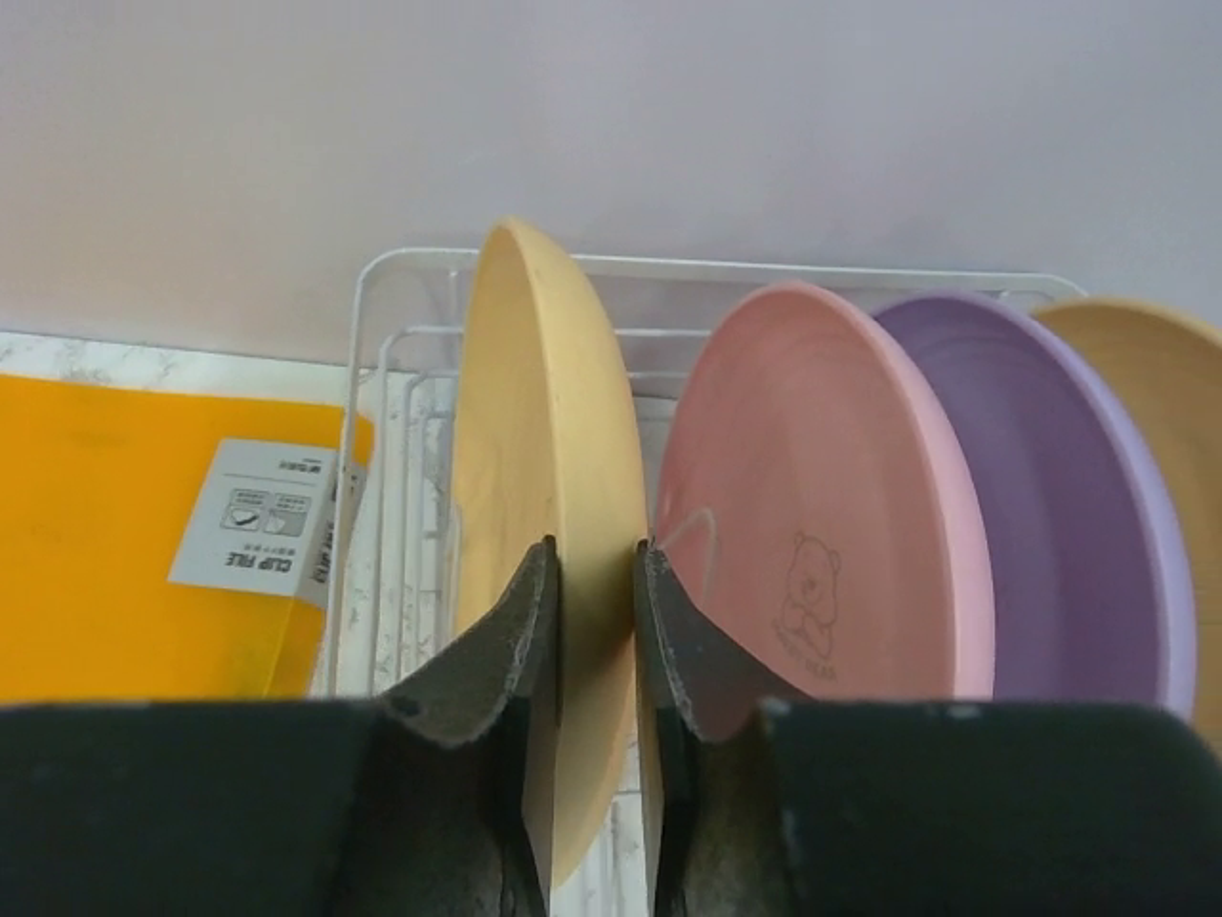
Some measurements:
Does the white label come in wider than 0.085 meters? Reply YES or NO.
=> NO
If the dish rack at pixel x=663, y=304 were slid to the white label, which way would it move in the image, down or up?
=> down
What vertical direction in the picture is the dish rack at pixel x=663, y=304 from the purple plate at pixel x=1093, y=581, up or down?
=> up
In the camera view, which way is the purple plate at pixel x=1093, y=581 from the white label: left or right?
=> right
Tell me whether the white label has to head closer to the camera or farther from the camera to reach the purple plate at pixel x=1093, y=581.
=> closer
